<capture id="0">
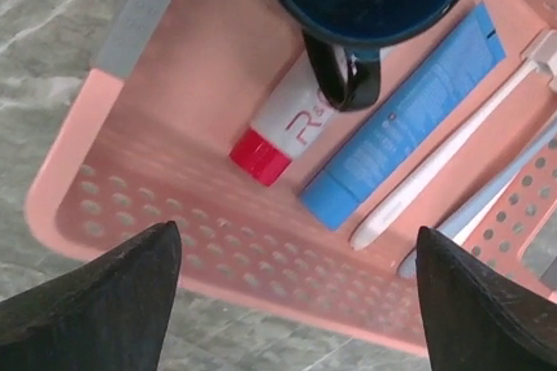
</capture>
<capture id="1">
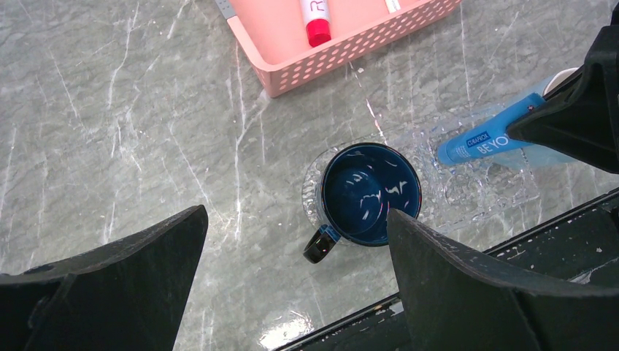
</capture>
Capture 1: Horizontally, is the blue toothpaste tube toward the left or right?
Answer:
right
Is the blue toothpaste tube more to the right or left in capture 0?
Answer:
right
